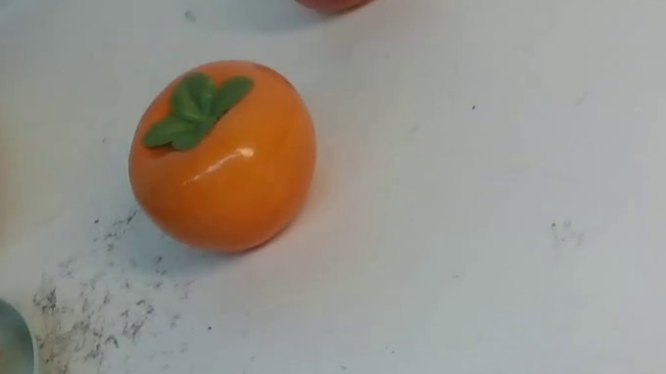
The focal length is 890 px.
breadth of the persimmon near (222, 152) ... 0.08 m
